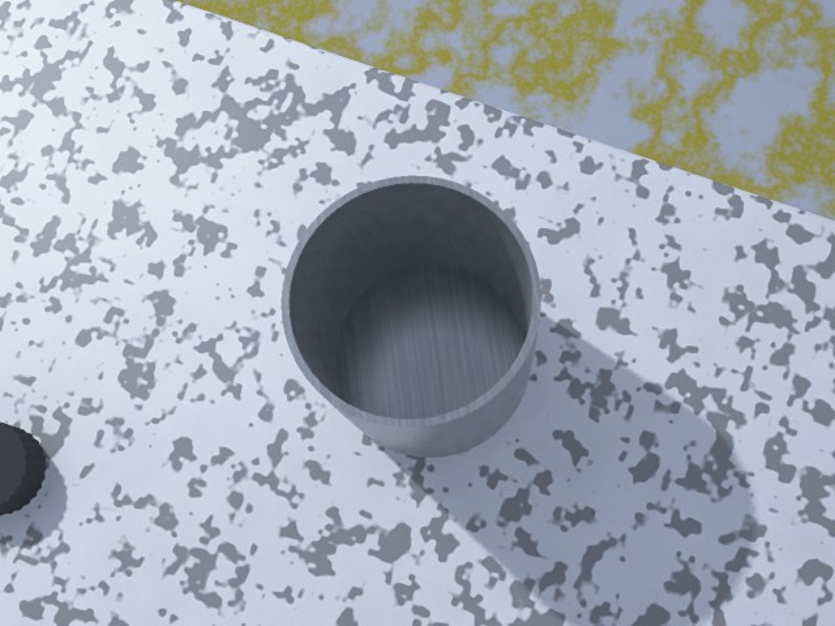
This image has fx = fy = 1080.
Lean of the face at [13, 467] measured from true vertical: 90°
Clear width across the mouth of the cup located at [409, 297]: 8.3 cm
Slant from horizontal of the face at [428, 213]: 89°
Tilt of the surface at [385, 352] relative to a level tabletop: 0°
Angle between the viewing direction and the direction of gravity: 15°
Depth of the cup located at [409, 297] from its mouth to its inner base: 9.3 cm
